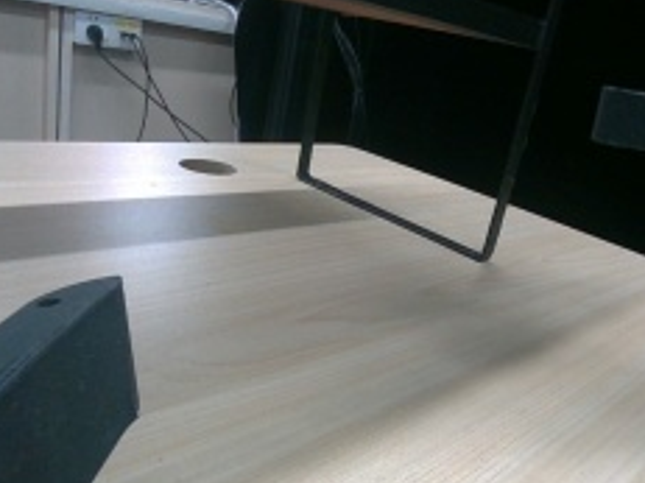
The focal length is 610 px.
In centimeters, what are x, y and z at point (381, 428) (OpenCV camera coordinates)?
(2.6, 8.1, 25.9)

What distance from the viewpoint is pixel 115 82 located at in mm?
1832

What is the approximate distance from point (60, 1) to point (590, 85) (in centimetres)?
133.5

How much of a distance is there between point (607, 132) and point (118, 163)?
446 mm

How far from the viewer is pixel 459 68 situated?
1367mm

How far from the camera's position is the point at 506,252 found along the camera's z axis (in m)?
0.529

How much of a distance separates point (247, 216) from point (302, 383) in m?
0.240

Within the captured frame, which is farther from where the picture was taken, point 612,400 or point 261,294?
point 261,294

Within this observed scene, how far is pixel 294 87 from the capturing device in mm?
1776

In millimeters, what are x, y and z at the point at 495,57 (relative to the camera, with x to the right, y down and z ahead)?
(376, -400, 1293)

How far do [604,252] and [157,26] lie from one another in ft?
5.328

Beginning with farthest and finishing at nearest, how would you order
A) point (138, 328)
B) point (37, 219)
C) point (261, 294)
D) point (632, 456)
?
point (37, 219) > point (261, 294) > point (138, 328) > point (632, 456)

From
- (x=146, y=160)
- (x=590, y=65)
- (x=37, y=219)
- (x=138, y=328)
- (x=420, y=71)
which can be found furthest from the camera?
(x=420, y=71)

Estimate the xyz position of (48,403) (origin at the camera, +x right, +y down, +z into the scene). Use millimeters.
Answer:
(-31, 19, 72)

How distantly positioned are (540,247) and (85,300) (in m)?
0.537

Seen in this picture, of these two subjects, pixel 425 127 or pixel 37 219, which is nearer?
pixel 37 219

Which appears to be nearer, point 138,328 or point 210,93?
point 138,328

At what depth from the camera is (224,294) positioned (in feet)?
1.177

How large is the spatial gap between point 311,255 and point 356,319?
0.098 m

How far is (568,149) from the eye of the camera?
3.870 ft

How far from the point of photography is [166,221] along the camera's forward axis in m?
0.456

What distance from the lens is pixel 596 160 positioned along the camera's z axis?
114.0 centimetres

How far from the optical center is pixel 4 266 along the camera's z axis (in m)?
0.349
